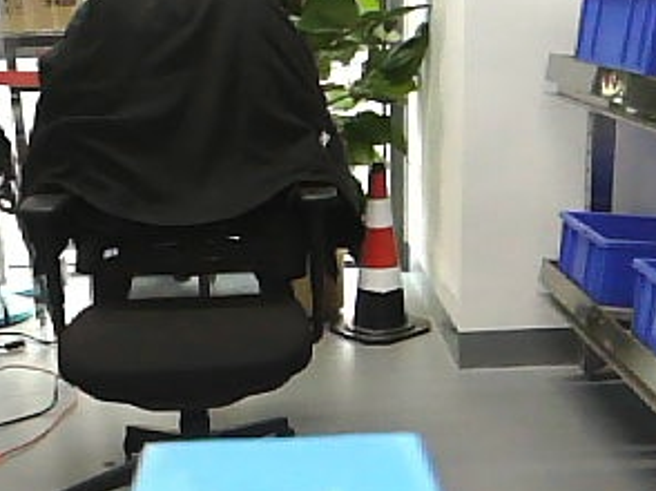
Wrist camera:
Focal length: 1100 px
- Estimate how far from the lens the spot at pixel (344,179) is. Answer in meters. Number only.
= 2.25
- What depth would a depth sensor at the camera report for the spot at pixel (565,56) (meters)? Number only.
= 2.60
- how far apart the spot at pixel (351,199) and the spot at pixel (650,420)
Answer in meters. Number only.
= 0.97
- How far is the spot at pixel (168,10) to the spot at pixel (565,56) (meters)? Number only.
= 0.93
- Can you estimate how far the spot at pixel (257,45) is from the spot at pixel (344,179) (meters)? Number only.
= 0.33
